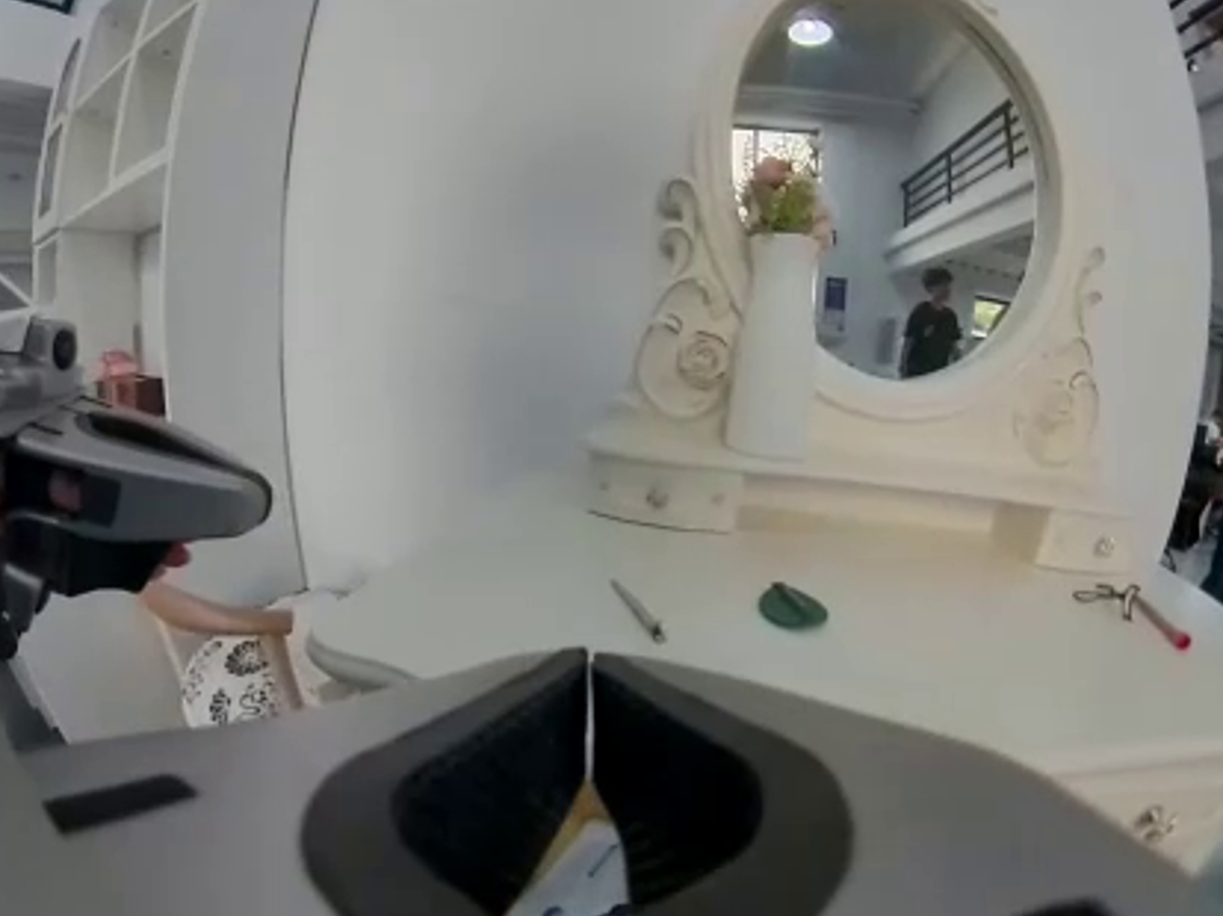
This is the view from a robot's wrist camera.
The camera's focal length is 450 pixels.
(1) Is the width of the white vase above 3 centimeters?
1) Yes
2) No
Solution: 1) Yes
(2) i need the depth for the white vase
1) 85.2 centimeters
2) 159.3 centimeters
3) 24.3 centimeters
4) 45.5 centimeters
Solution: 4) 45.5 centimeters
